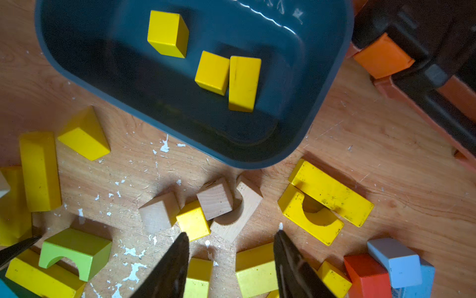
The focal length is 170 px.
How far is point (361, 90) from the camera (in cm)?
19.3
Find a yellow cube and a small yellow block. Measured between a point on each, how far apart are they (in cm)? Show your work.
Yellow cube: at (167, 36), depth ≈ 16.7 cm
Small yellow block: at (245, 66), depth ≈ 15.9 cm
Gap in the image plane ≈ 8.4 cm
Depth gap = 16.7 − 15.9 = 0.8 cm
Distance = √(gap in the image plane² + depth gap²) = √(8.4² + 0.8²) = 8.4 cm
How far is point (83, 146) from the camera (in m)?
0.196
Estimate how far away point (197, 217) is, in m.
0.177
